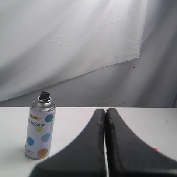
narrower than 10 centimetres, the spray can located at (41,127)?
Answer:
yes
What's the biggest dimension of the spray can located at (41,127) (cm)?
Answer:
roughly 16.4 centimetres
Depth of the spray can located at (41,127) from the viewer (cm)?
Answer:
roughly 42.2 centimetres
